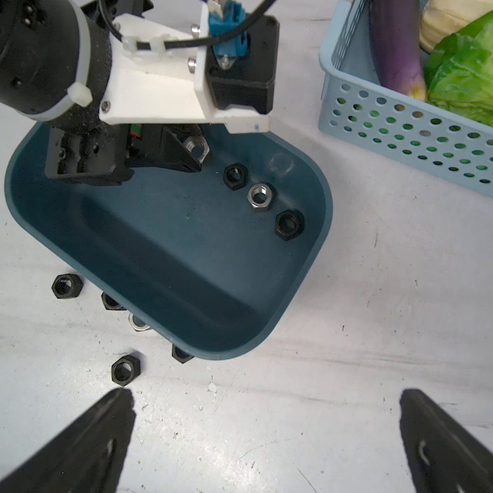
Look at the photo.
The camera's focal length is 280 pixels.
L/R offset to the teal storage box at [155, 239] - Left 0.112 meters
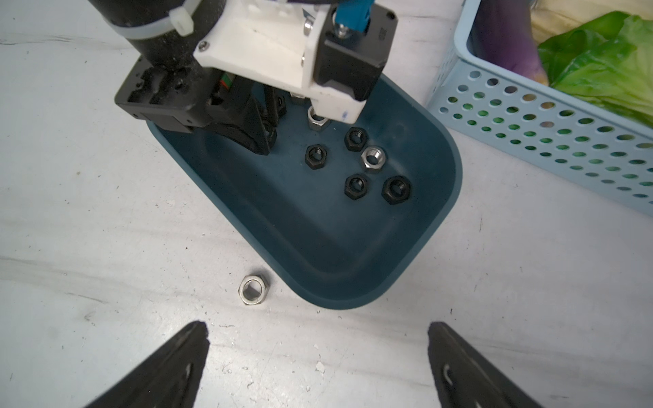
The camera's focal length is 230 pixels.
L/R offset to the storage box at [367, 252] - Right 0.046 meters
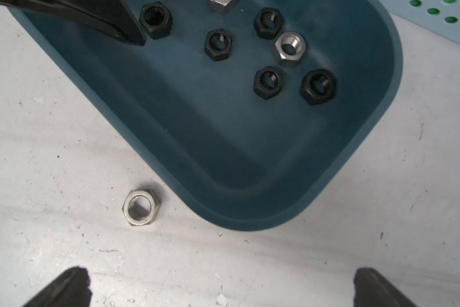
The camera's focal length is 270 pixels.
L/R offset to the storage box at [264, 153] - Right 0.032 meters
